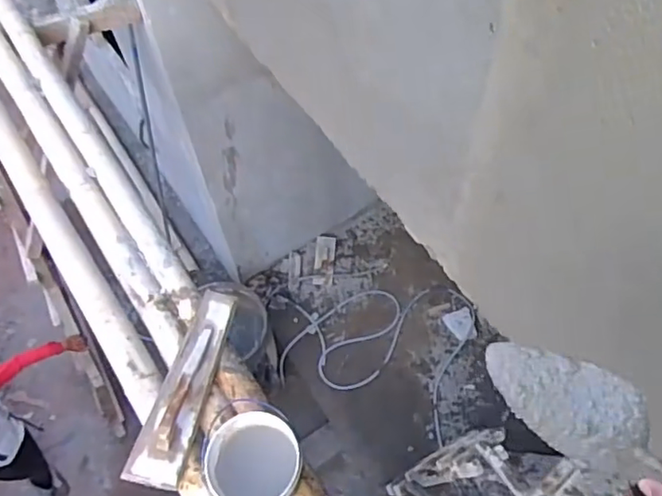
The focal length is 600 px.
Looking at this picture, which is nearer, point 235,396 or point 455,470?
point 235,396

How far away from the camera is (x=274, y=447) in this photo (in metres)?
1.245

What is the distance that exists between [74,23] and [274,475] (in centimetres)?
182.6

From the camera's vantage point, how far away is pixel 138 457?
132.1 centimetres

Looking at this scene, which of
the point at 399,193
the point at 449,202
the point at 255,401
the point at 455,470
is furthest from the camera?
the point at 455,470

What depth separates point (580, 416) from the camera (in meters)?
0.495

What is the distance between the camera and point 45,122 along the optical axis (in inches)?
72.27

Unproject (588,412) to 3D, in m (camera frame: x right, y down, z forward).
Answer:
(0.214, 0.136, 0.495)

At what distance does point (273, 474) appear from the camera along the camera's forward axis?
1226mm

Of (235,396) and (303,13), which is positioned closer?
(303,13)

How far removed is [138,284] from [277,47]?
749 mm

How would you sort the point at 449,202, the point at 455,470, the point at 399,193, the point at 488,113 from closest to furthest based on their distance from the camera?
1. the point at 488,113
2. the point at 449,202
3. the point at 399,193
4. the point at 455,470

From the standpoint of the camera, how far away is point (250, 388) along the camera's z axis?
4.937ft

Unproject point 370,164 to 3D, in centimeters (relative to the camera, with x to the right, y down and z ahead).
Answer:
(7.9, -16.8, 118.0)

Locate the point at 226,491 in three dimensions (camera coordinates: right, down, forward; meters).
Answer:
(-0.212, 0.493, 1.229)

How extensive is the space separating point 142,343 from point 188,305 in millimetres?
148

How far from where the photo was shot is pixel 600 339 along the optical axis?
81.7 centimetres

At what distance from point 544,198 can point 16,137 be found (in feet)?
5.492

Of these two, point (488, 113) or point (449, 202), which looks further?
point (449, 202)

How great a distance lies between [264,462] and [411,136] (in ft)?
2.385

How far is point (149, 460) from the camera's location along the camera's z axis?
1324 mm

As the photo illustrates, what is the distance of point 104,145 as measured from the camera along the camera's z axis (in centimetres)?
184.8

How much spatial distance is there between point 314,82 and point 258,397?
0.789m
